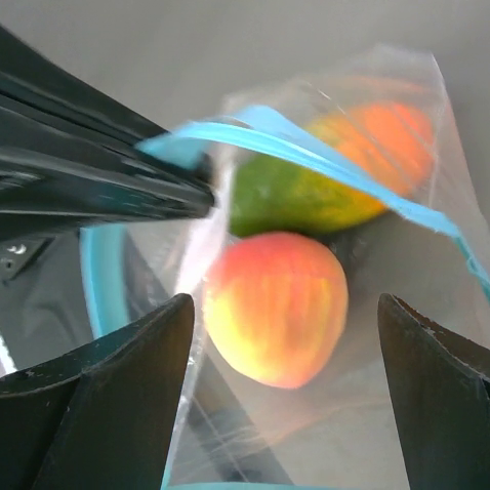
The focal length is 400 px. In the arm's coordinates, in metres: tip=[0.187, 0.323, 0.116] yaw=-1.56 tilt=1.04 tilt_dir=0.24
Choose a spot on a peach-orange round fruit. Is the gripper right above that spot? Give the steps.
Peach-orange round fruit: at (276, 289)
Spot straight below the gripper: (314, 301)
Gap right in the image ≈ -0.015 m
Gap up in the image ≈ 0.005 m
Image right, in the arm's axes = (cos(yaw), sin(yaw)) = (cos(-1.56), sin(-1.56)) = (0.011, -1.000)
Image up, in the arm's axes = (-sin(yaw), cos(yaw)) = (1.000, 0.011)
Move = gap right * image right + gap up * image up = -0.015 * (0.011, -1.000) + 0.005 * (1.000, 0.011) = (0.005, 0.015) m
New position = tip + move = (0.187, 0.323) + (0.005, 0.015) = (0.192, 0.338) m
Distance to move = sqrt(0.005^2 + 0.015^2) = 0.016 m
Lined up (within 0.02 m)? 0.016 < 0.02, so yes
